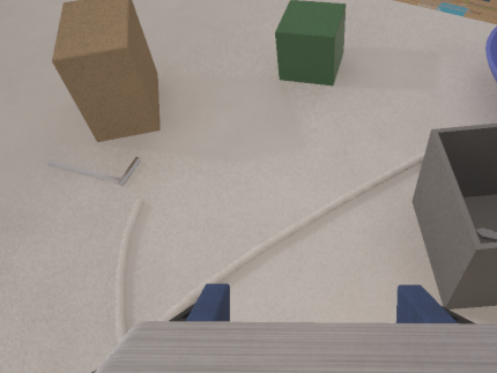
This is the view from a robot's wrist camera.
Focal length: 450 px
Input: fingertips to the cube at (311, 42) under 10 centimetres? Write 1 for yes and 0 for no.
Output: 0
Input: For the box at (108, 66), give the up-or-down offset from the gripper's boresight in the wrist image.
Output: A correction of 10.1 centimetres up.
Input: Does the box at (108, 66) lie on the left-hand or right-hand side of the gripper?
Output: That's left.
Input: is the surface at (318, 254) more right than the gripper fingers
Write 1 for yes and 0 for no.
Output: 1
